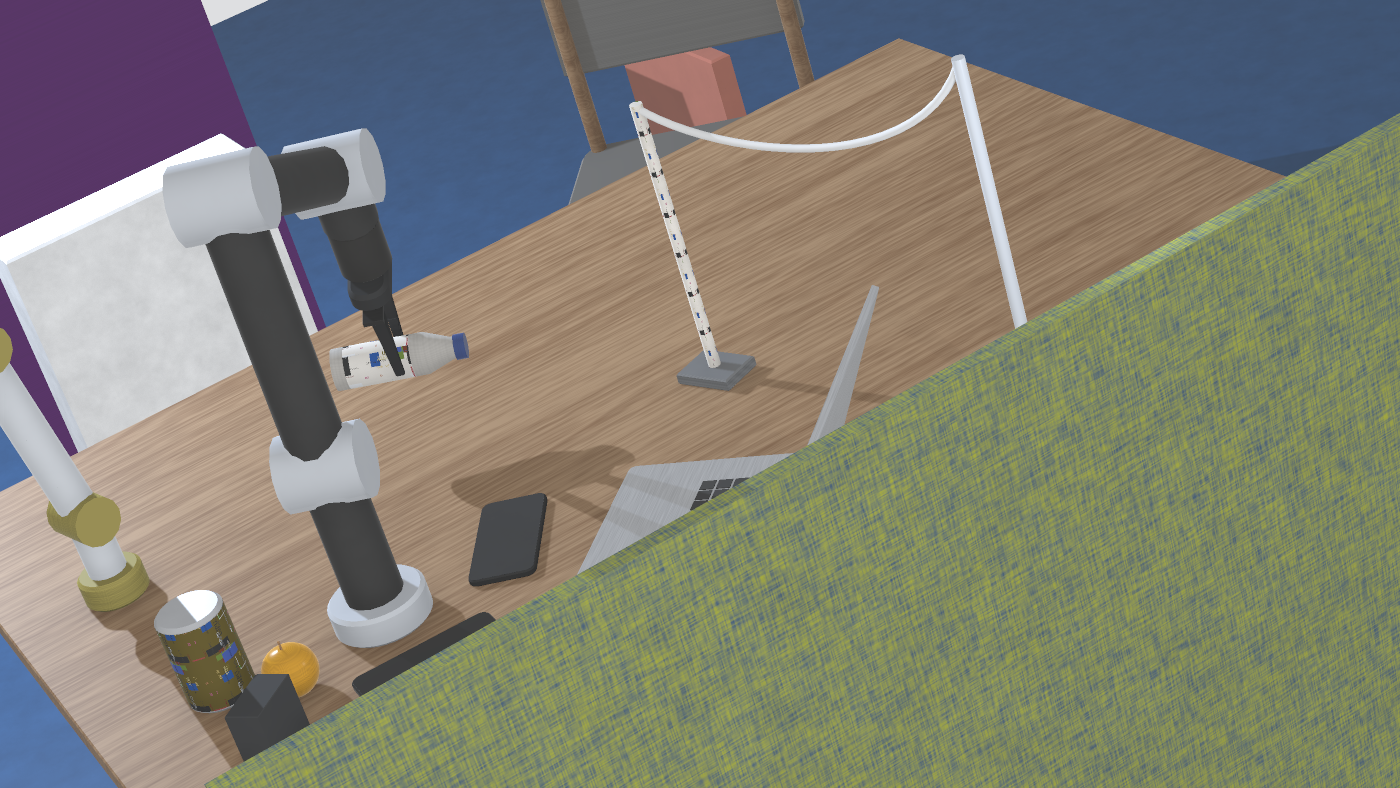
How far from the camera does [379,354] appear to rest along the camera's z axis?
308.7cm

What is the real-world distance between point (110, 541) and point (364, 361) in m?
0.351

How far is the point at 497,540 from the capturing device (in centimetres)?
290.8

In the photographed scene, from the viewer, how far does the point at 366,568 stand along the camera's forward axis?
2.780 metres

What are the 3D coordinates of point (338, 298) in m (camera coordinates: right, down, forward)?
(-0.741, -0.196, 5.496)

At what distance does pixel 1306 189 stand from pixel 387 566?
1018 mm

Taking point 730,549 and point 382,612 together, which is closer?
point 730,549

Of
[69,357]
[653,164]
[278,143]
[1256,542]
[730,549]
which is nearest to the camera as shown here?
[730,549]

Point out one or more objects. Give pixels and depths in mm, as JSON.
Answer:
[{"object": "box", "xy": [265, 714], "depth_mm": 2633}, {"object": "bottle", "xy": [411, 354], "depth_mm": 3083}]

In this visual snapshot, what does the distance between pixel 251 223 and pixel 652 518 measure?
55.4 cm

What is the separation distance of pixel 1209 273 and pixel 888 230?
3.099 feet

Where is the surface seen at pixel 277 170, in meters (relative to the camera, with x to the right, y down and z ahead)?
(-0.423, -0.224, 2.685)

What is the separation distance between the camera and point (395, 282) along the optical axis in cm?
549.0

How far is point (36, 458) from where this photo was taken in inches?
114.89

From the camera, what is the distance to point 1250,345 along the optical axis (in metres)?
2.453

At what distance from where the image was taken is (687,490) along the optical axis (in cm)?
288.5

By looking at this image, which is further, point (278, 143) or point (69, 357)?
point (278, 143)

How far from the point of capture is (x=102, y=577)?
118.39 inches
